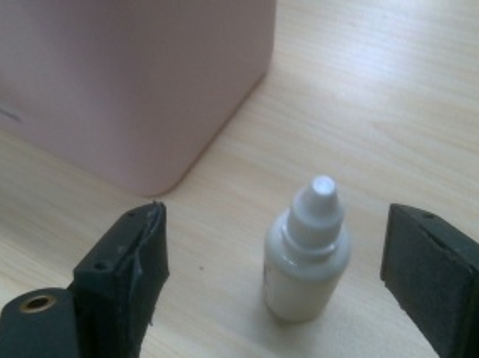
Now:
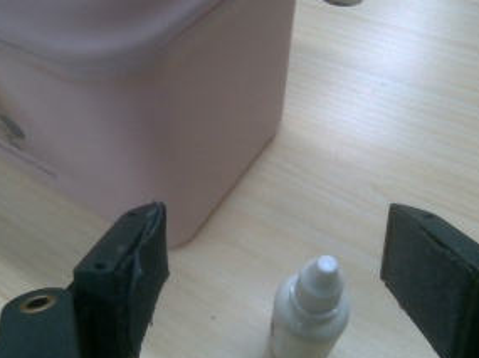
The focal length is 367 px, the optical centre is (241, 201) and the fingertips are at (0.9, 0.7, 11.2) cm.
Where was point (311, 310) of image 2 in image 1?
[306, 244]
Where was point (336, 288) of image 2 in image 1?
[335, 215]
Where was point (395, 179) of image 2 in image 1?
[399, 116]
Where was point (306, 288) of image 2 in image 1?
[299, 217]
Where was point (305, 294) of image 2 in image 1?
[298, 225]
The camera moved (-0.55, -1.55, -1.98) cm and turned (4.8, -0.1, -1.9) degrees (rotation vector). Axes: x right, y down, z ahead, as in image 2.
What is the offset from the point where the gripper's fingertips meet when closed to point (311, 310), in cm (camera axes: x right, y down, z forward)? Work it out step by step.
In image 1: (306, 244)
Lens distortion: small
Without the rotation = (306, 244) rotated by (-4.8, 0.1, 1.9) degrees = (306, 278)
Parallax in y = 278 − 310 = -32 px
Pixels from centre = 278 − 201 = 77 px
Depth = (focal length × move down − pixels from centre × move ahead) ÷ parallax = (367 × (-1.55) − 77 × (-1.98)) ÷ (-32) = (-568.85 − (-152.46)) ÷ (-32) = -416.39 ÷ (-32) = 13.0 cm
Right of the camera = (x − centre x) × depth ÷ focal length = (311 − 241) × 13.0 ÷ 367 = 2.5 cm
Down from the camera = (y − centre y) × depth ÷ focal length = (310 − 201) × 13.0 ÷ 367 = 3.9 cm
From the fingertips = (right, down, depth) − fingertips = (2.5, 3.9, 13.0) − (0.9, 0.7, 11.2) = (1.6, 3.2, 1.8) cm
Between the fingers? no
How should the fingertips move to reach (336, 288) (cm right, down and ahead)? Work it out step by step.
In image 1: (335, 215)
Lens distortion: small
Without the rotation = (335, 215) rotated by (-4.8, 0.1, 1.9) degrees = (335, 249)
Parallax in y = 249 − 288 = -39 px
Pixels from centre = 249 − 201 = 48 px
Depth = (focal length × move down − pixels from centre × move ahead) ÷ parallax = (367 × (-1.55) − 48 × (-1.98)) ÷ (-39) = (-568.85 − (-95.04)) ÷ (-39) = -473.81 ÷ (-39) = 12.1 cm
Right of the camera = (x − centre x) × depth ÷ focal length = (336 − 241) × 12.1 ÷ 367 = 3.1 cm
Down from the camera = (y − centre y) × depth ÷ focal length = (288 − 201) × 12.1 ÷ 367 = 2.9 cm
From the fingertips = (right, down, depth) − fingertips = (3.1, 2.9, 12.1) − (0.9, 0.7, 11.2) = (2.2, 2.2, 0.9) cm
Between the fingers? no
